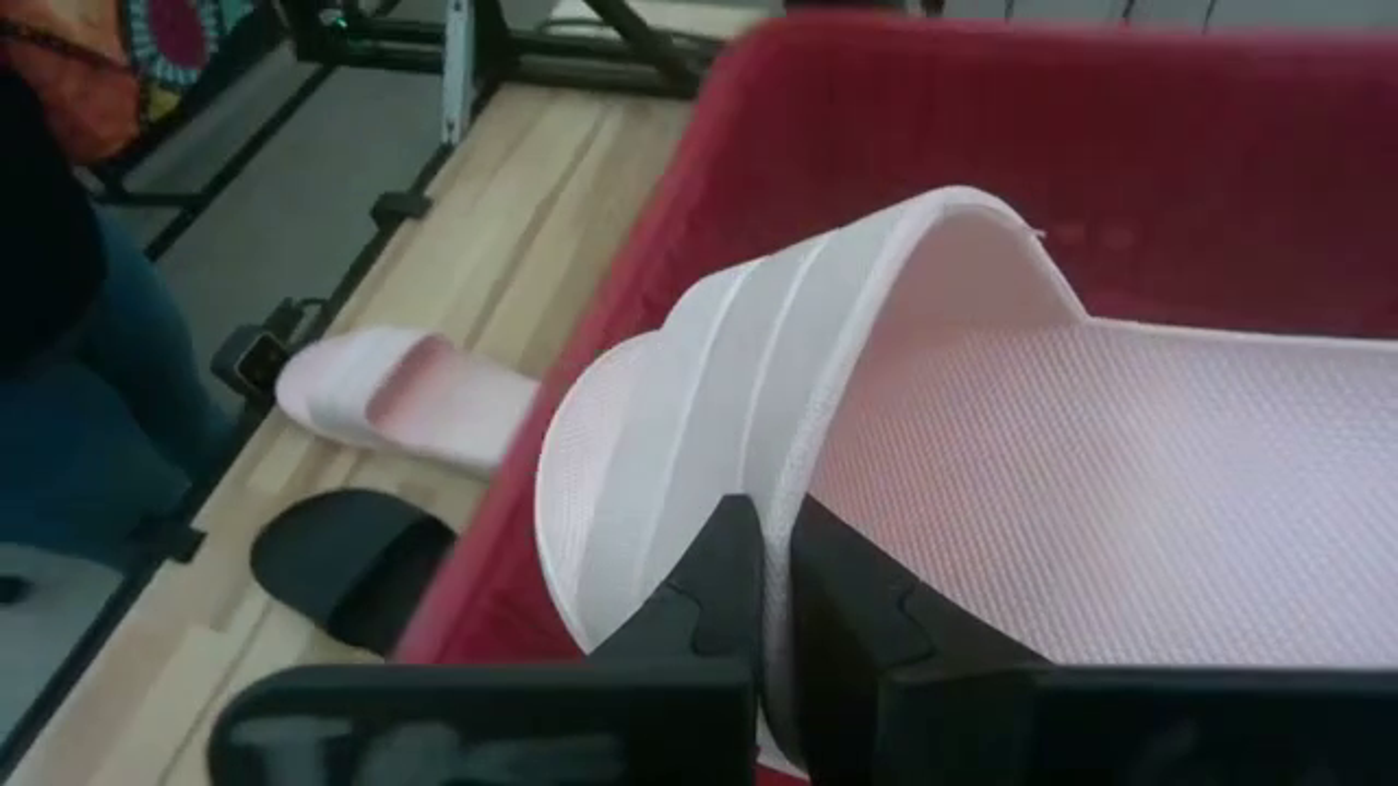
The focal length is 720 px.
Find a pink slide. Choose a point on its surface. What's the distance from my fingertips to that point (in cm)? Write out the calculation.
Where the fingertips would meet: at (773, 518), depth ≈ 10.9 cm
Pink slide: at (381, 389), depth ≈ 52.9 cm
Forward = object depth − fingertip depth = 52.9 − 10.9 = 42.0 cm
Right of the fingertips ≈ -25.1 cm
Down from the fingertips ≈ -2.4 cm
Total distance = √(forward² + right² + down²) = √(42.0² + (-25.1)² + (-2.4)²) = 49.0 cm
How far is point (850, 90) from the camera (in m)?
0.48
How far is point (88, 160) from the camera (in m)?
2.00
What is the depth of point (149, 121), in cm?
214.7
